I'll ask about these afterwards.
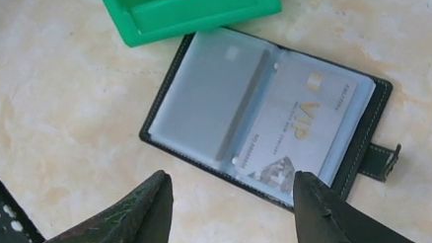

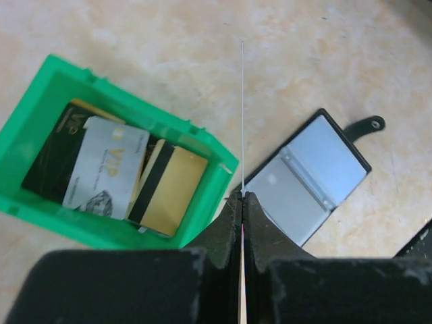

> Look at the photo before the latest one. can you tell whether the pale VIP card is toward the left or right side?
Right
